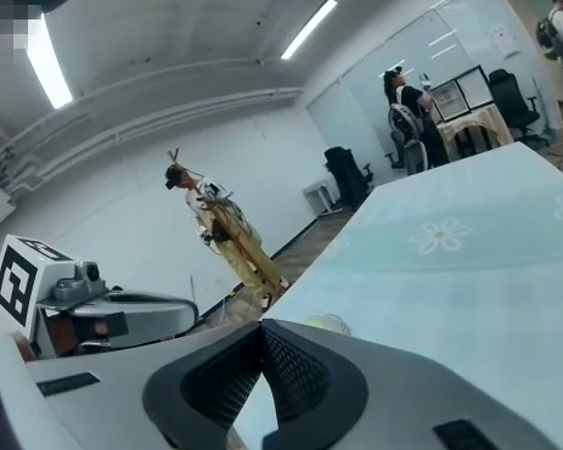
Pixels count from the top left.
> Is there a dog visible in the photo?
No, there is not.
> which is nearer, the spot at <181, 114> or the spot at <326, 322>
The spot at <326, 322>.
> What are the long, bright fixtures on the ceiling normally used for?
They are normally used to illuminate the room.
> Which has the lower depth value, the spot at <347, 158> or the spot at <344, 215>?
The spot at <347, 158>.
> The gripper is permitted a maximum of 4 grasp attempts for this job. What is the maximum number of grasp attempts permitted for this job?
The maximum permitted is 4 grasp attempts.
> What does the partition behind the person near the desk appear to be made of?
It appears to be glass.
